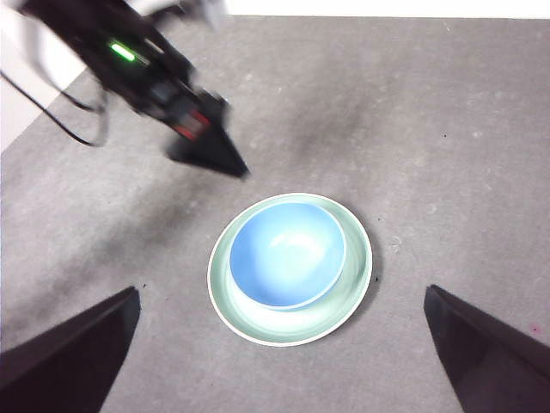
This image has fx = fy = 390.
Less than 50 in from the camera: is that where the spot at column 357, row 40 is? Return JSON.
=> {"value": true}
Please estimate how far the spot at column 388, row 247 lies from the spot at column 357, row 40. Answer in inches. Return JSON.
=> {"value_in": 17.4}
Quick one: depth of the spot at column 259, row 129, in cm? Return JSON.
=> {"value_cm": 64.2}
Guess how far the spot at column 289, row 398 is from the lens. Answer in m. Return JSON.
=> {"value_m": 0.397}
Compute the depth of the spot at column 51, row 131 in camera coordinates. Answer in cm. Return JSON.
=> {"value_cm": 77.4}
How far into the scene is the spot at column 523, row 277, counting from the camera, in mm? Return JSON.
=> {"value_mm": 412}
